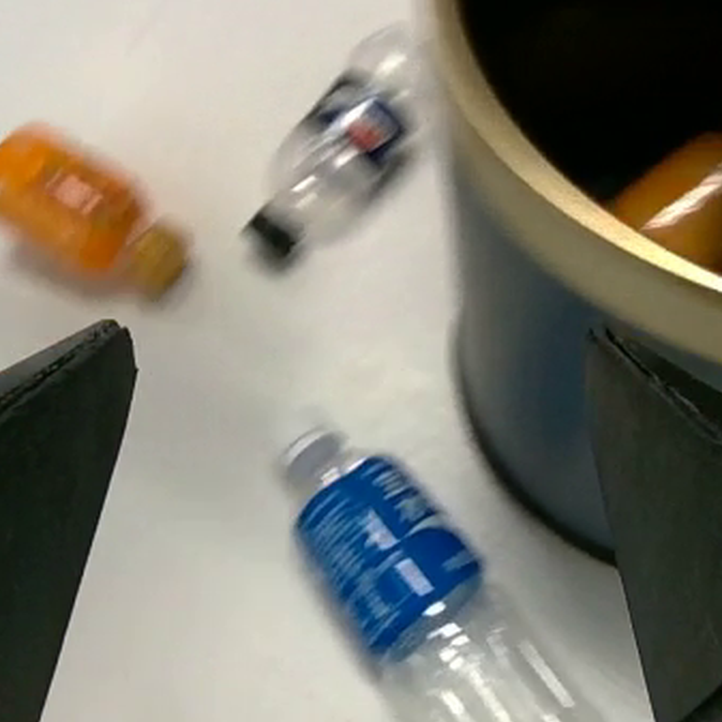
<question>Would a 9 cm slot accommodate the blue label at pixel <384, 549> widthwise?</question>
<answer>yes</answer>
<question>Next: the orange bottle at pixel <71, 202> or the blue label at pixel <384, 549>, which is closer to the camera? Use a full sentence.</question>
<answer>Comparing the orange bottle at pixel <71, 202> with the blue label at pixel <384, 549>, the nearer to the camera is the blue label.</answer>
